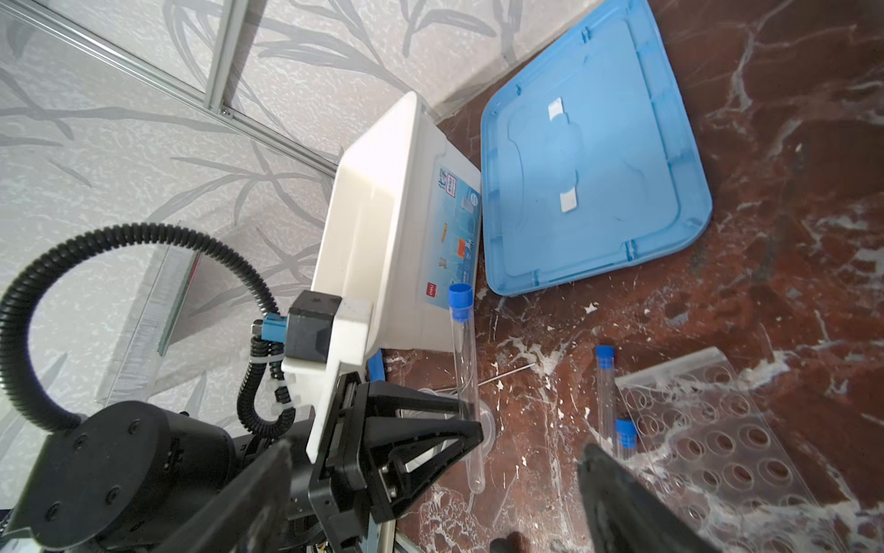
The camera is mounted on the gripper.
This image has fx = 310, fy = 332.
To bring the blue lid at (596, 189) and the gripper together by moving only the gripper, which way should it go in the camera view: left or right? -> right
After a left-right mirror of this image, would the blue lid sit in the left or right half? -> left
Treating the image as a 2D array with row 0 at the bottom, is the blue lid in a lower-numbered row than the blue-capped test tube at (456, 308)? -> no
If the robot must leave behind whichever item appears nearer the top of the photo, which of the blue-capped test tube or the blue lid does it take? -> the blue-capped test tube
